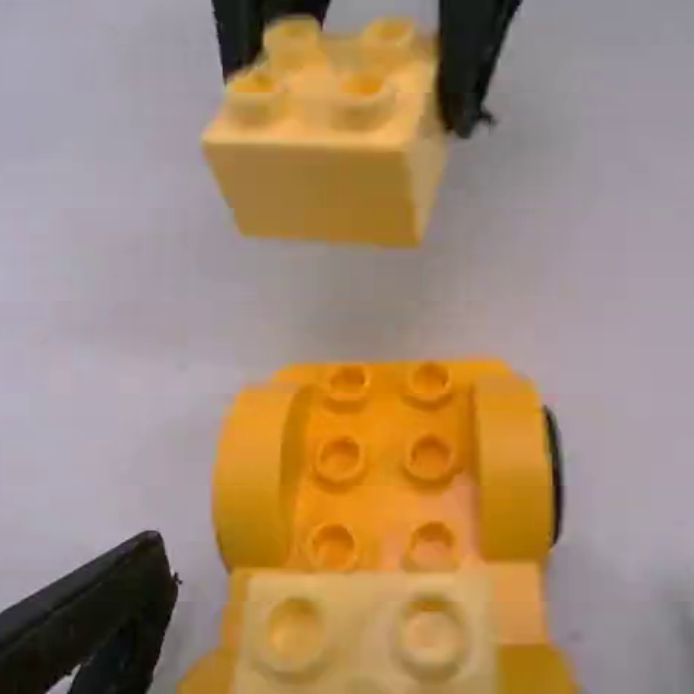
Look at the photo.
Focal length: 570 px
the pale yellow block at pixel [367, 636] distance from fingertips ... 0.027 meters.
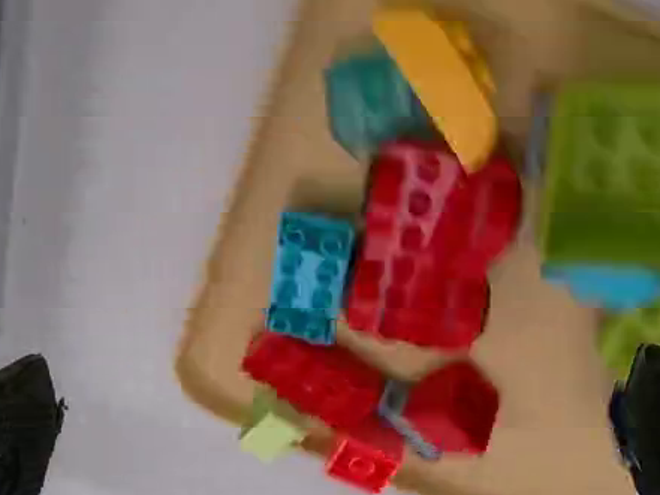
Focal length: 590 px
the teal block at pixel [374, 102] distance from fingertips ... 0.141 meters.
